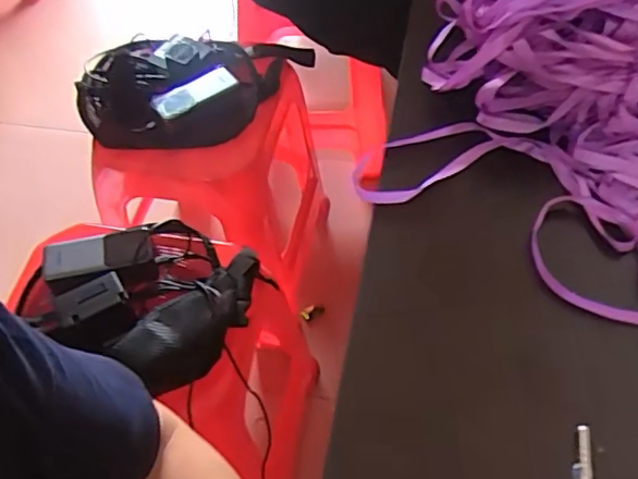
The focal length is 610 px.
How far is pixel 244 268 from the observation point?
0.77m

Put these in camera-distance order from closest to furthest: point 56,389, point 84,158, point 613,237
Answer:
point 56,389
point 613,237
point 84,158

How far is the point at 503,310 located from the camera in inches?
17.65

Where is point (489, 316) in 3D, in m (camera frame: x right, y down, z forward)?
(0.125, 0.056, 0.449)

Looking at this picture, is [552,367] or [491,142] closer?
[552,367]

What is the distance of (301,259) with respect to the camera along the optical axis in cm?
137.9

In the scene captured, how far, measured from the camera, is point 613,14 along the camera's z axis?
0.46 m

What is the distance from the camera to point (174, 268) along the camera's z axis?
80.2 centimetres

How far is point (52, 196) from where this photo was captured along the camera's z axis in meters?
1.78

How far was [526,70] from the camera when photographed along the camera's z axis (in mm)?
488

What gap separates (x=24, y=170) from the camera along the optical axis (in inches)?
70.56

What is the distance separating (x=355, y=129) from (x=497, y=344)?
3.449ft

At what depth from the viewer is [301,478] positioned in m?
1.18

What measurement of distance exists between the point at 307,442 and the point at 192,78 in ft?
2.33

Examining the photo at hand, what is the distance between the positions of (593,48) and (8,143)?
1.74 meters

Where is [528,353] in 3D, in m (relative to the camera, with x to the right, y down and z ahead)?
(0.148, 0.080, 0.431)

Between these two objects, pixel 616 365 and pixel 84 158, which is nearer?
pixel 616 365

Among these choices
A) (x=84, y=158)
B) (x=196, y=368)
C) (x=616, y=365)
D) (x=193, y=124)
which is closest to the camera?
(x=616, y=365)

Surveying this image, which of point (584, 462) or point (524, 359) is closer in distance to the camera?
point (584, 462)

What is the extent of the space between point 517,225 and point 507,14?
16.6 cm

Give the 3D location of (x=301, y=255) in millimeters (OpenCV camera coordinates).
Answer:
(-41, 36, 1382)

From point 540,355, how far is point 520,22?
25.6cm

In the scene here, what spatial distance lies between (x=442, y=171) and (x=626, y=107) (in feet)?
0.49
